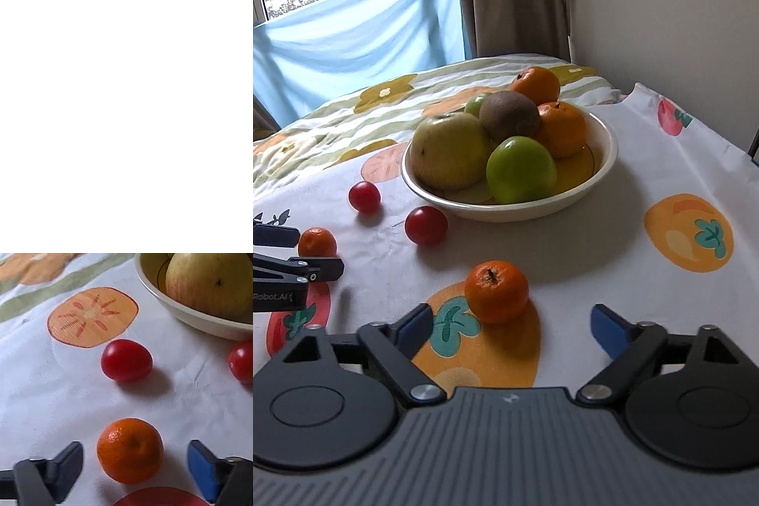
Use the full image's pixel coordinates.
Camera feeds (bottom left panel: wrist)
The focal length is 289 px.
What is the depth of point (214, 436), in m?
0.176
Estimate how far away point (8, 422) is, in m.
0.197
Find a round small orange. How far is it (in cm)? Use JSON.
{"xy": [130, 449], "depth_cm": 14.7}
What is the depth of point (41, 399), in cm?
20.6
